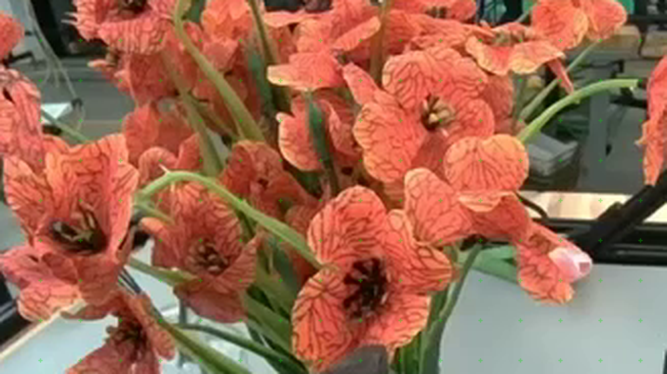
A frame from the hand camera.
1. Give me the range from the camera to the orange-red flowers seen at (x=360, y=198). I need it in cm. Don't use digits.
twelve centimetres
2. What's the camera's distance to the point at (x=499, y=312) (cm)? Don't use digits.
fifty-six centimetres
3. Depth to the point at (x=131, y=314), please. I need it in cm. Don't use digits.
sixteen centimetres
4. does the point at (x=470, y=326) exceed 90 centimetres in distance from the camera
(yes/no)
no
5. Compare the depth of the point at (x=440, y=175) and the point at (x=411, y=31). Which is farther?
the point at (x=411, y=31)
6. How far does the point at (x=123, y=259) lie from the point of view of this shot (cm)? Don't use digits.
thirteen centimetres
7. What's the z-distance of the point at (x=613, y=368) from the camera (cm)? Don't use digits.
forty-six centimetres
